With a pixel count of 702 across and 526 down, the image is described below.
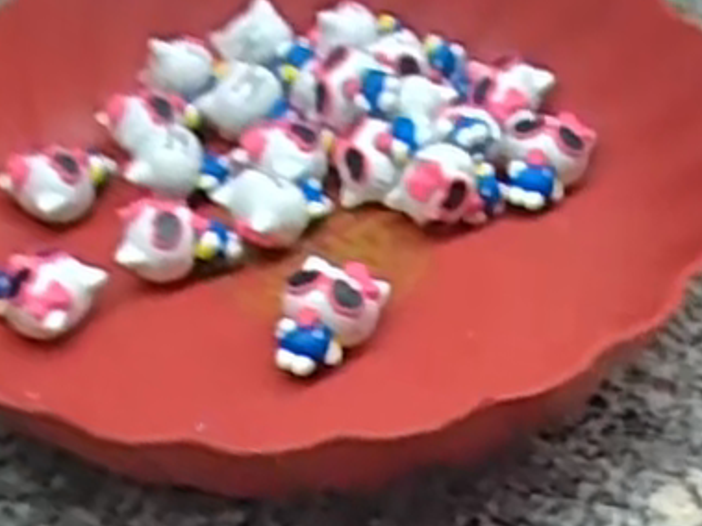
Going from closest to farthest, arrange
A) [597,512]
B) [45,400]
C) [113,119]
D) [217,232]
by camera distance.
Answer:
[597,512] < [45,400] < [217,232] < [113,119]

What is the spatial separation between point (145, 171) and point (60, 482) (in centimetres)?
11.0

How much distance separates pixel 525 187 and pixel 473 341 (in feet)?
0.198

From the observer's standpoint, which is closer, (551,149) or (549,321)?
(549,321)

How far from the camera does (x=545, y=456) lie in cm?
34.8

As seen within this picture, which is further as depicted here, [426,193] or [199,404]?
[426,193]

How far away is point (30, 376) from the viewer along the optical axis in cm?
37.5

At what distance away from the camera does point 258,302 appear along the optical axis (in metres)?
0.397

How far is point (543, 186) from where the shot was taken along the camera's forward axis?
0.417 meters

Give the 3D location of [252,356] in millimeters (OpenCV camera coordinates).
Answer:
(-27, 26, 377)

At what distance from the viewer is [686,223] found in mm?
385

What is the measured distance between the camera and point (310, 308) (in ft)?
1.202

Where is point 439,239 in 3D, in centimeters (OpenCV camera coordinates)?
(2.7, -0.7, 41.7)

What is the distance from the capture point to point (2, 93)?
44.8 centimetres

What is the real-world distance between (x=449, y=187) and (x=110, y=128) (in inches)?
4.78

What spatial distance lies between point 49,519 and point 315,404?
7.5 centimetres

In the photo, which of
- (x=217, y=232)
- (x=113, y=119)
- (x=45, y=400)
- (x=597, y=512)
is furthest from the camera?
(x=113, y=119)

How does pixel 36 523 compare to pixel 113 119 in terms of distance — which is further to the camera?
pixel 113 119

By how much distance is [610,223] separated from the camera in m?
0.412

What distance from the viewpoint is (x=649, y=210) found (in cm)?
40.3

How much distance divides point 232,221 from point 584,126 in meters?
0.112

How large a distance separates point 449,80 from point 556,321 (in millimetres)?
109

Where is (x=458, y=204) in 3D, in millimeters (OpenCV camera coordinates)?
(32, -17, 407)
